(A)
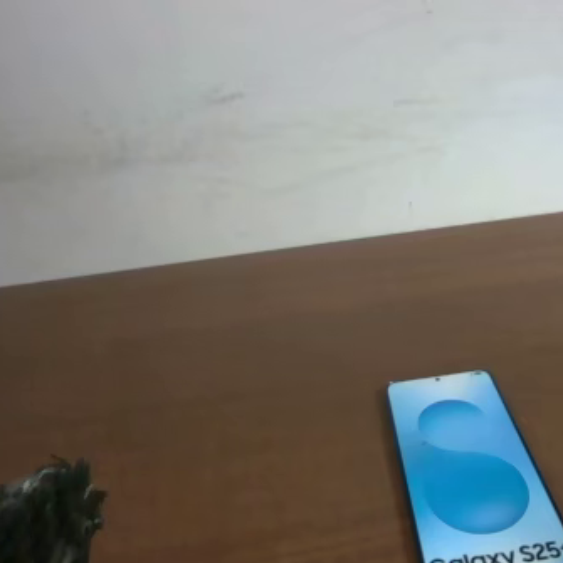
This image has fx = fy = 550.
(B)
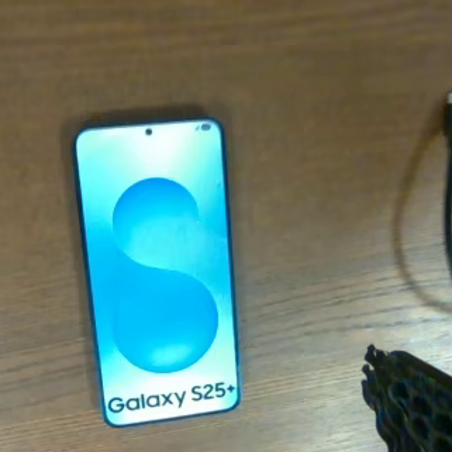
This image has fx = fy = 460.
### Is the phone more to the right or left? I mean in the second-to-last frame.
Right

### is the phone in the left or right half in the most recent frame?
Left

